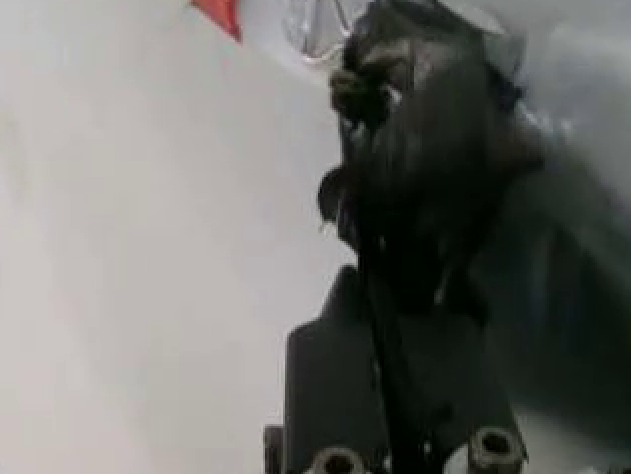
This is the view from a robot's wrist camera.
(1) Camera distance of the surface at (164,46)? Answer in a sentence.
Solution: The depth is 275 mm.
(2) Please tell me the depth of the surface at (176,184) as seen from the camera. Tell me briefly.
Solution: Looks like 304 mm.
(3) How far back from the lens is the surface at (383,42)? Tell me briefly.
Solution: Close to 159 mm.
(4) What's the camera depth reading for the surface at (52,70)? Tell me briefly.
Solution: Roughly 341 mm from the viewpoint.
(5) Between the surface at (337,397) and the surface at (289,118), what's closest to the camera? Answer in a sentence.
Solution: The surface at (337,397) is nearer the lens.
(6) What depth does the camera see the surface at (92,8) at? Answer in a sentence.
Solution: The depth is 299 mm.
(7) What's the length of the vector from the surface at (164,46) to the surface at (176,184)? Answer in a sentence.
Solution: I'd say 51 mm.
